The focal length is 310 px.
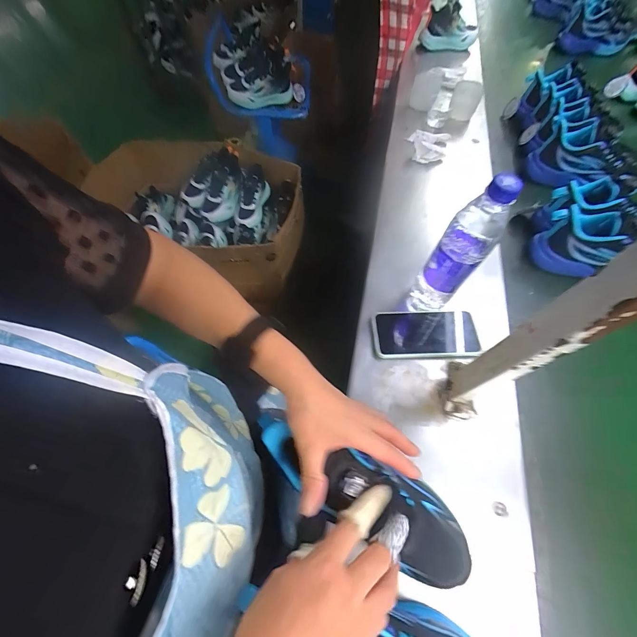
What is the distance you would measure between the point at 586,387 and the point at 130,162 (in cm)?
150.3

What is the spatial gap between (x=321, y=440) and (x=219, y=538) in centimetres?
10.5

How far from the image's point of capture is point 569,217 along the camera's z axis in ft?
1.690

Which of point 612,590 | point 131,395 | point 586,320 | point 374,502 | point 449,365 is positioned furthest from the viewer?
point 612,590

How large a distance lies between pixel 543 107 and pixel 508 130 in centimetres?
10.1

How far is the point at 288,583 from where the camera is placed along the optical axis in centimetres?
20.2

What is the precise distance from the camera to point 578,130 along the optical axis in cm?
65.1

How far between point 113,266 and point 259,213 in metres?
0.809

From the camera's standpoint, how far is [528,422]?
701 mm

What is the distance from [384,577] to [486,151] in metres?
0.871

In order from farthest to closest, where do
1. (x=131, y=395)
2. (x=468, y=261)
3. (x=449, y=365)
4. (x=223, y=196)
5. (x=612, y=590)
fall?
(x=223, y=196)
(x=612, y=590)
(x=449, y=365)
(x=468, y=261)
(x=131, y=395)

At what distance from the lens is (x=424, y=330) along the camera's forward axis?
0.549 metres

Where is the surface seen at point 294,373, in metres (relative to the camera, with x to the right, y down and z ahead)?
(-0.022, 0.052, 0.293)

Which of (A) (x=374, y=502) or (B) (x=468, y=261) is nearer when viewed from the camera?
(A) (x=374, y=502)

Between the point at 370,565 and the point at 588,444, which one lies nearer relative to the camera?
the point at 370,565

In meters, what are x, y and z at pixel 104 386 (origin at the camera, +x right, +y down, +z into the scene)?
(-0.107, 0.034, 0.154)

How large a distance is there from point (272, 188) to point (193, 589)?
0.987 meters

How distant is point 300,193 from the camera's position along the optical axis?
3.203ft

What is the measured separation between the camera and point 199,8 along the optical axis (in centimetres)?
150.3

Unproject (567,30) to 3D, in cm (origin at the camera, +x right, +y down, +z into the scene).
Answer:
(85.4, -98.8, 105.3)

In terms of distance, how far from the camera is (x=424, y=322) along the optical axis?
0.542m

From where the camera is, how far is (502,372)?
32.3 cm
